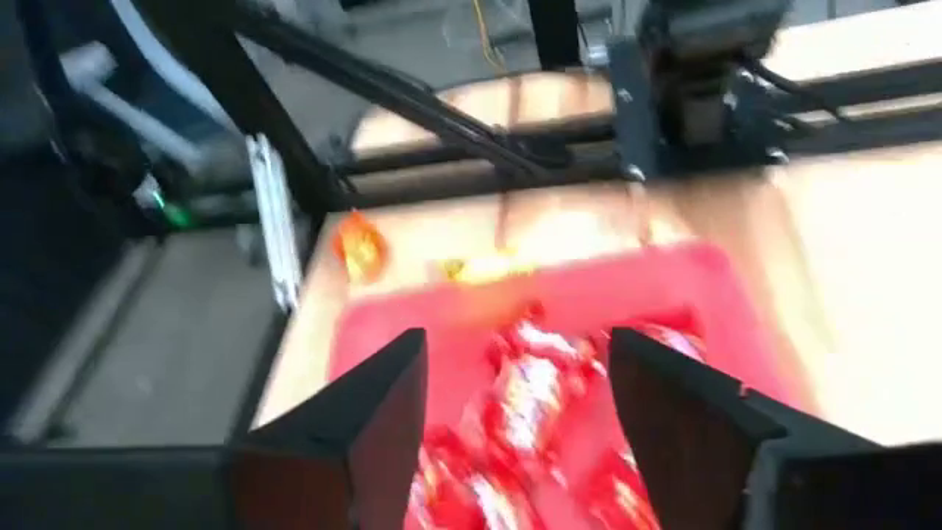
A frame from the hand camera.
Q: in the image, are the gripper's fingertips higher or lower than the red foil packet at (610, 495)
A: higher
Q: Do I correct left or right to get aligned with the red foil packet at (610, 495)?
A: right
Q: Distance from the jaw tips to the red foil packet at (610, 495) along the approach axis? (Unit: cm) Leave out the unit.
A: 10
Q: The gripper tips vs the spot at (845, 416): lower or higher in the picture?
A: higher
